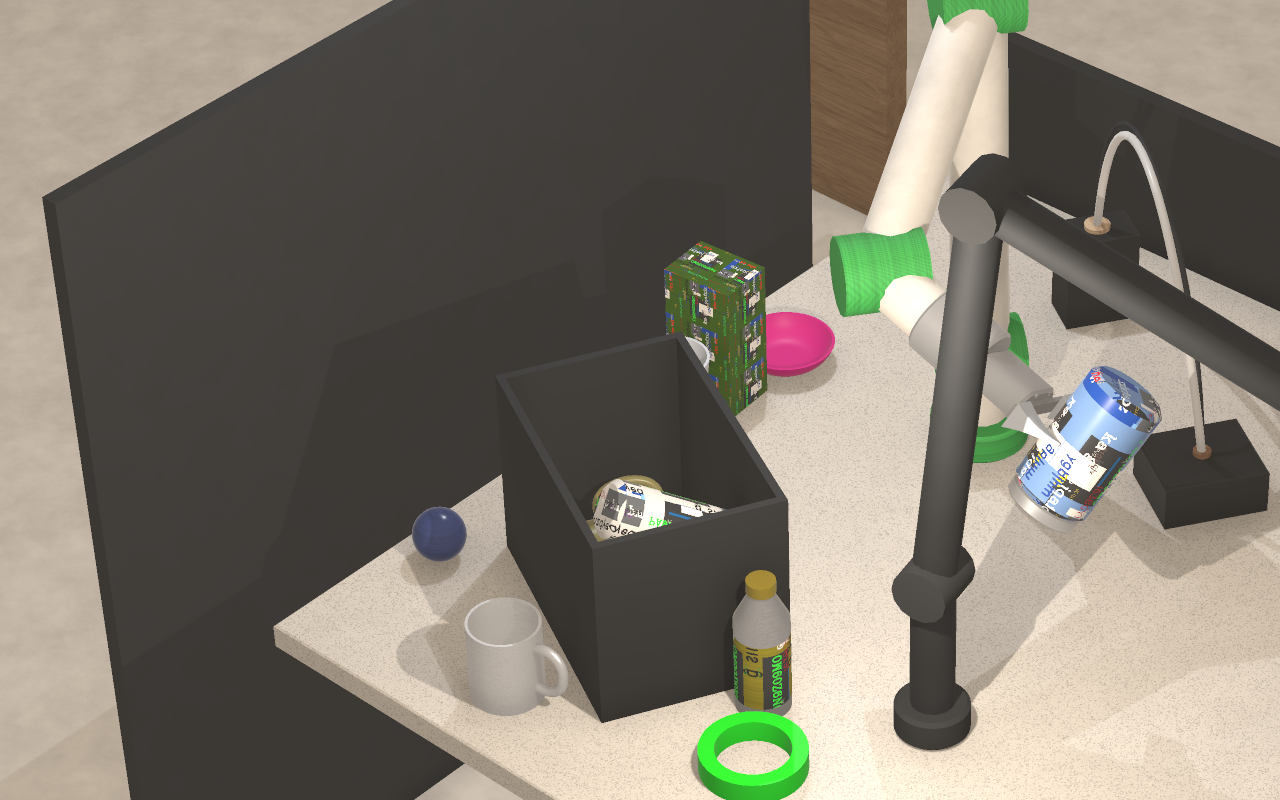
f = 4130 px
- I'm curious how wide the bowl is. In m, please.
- 0.08 meters.
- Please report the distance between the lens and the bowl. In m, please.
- 4.55 meters.
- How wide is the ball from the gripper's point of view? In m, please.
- 0.06 meters.
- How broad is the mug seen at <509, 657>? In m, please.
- 0.08 meters.
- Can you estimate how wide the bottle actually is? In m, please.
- 0.06 meters.
